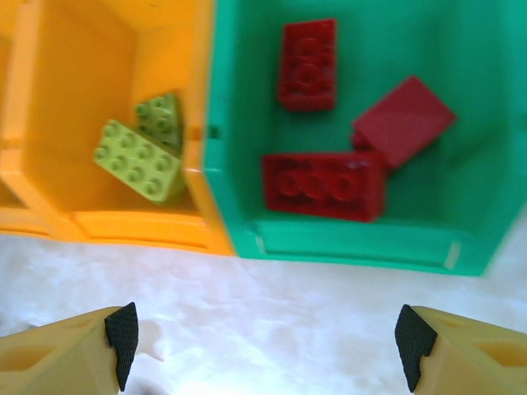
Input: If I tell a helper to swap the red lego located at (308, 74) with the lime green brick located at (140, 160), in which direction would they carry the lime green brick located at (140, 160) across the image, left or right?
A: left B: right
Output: B
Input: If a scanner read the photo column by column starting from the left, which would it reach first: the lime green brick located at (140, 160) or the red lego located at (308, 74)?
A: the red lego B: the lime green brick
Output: B
